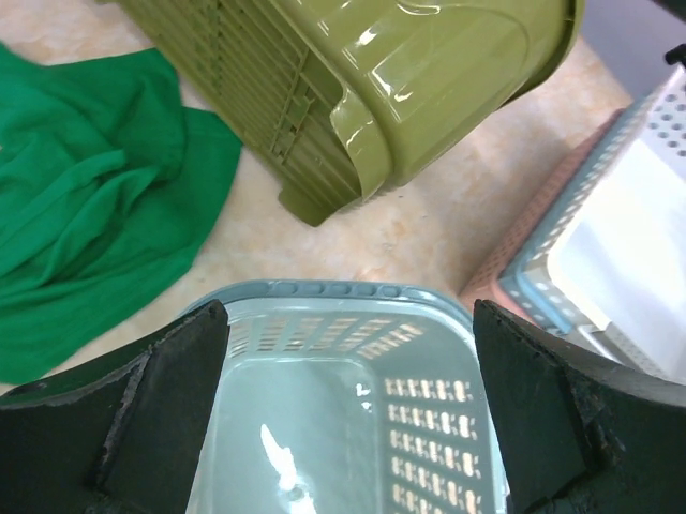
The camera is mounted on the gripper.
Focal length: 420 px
- depth at the spot at (x=643, y=71): 60.6 centimetres.
- depth at the pale teal basket at (x=343, y=395): 39.2 centimetres.
- depth at the spot at (x=575, y=99): 56.7 centimetres.
- depth at the spot at (x=628, y=386): 7.4 centimetres.
- depth at the spot at (x=300, y=154): 33.3 centimetres.
- depth at the spot at (x=416, y=159): 24.6 centimetres.
- the spot at (x=6, y=171) camera depth: 32.8 centimetres.
